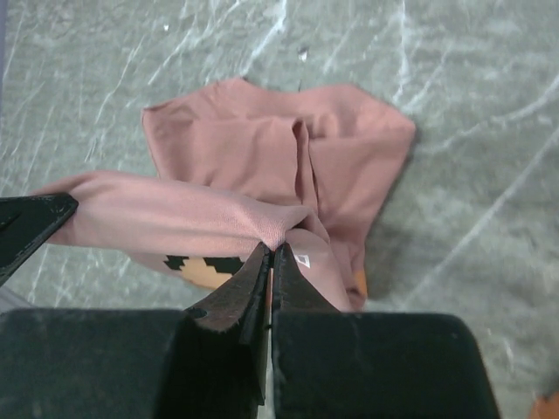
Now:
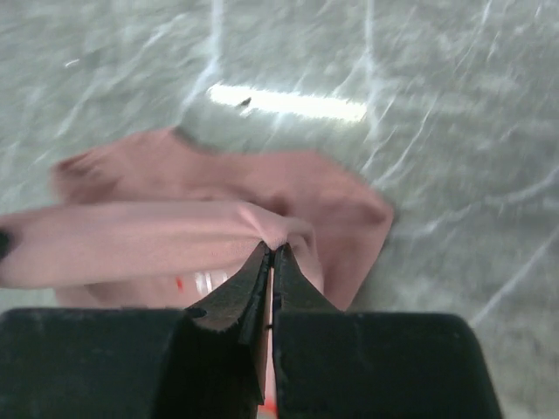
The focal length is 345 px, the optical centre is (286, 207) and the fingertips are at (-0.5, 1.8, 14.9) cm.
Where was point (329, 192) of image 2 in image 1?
[363, 121]
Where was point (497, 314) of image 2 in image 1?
[500, 216]
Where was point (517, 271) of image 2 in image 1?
[516, 177]
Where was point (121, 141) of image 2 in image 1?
[197, 91]
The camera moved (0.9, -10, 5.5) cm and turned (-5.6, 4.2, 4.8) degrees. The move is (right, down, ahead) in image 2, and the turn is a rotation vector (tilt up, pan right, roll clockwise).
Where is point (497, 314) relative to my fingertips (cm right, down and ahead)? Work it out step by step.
Match in image 1: (500, 216)
Lens distortion: small
Corrected for the turn = (500, 216) rotated by (5.6, -4.2, -4.8) degrees = (466, 166)
Parallax in y = 166 - 314 = -148 px
Pixels from centre = 166 - 207 = -41 px
Depth = (focal length · move down - pixels from centre · move ahead) / parallax = (345 · (-10) - (-41) · 5.5) / (-148) = (-3450 - (-225.5)) / (-148) = -3224.5 / (-148) = 21.8 cm
Right of the camera ≈ 13.5 cm
Down from the camera ≈ 6.9 cm
From the fingertips = (right, down, depth) - fingertips = (13.5, 6.9, 21.8) - (-0.5, 1.8, 14.9) = (14.0, 5.1, 6.9) cm
Would the fingertips close on that exact spot? no
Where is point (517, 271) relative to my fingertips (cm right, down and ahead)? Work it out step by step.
Match in image 1: (516, 177)
Lens distortion: small
Corrected for the turn = (516, 177) rotated by (5.6, -4.2, -4.8) degrees = (480, 127)
Parallax in y = 127 - 271 = -144 px
Pixels from centre = 127 - 207 = -80 px
Depth = (focal length · move down - pixels from centre · move ahead) / parallax = (345 · (-10) - (-80) · 5.5) / (-144) = (-3450 - (-440)) / (-144) = -3010 / (-144) = 20.9 cm
Right of the camera ≈ 14.2 cm
Down from the camera ≈ 3.9 cm
From the fingertips = (right, down, depth) - fingertips = (14.2, 3.9, 20.9) - (-0.5, 1.8, 14.9) = (14.7, 2.1, 6.0) cm
Would the fingertips close on that exact spot? no
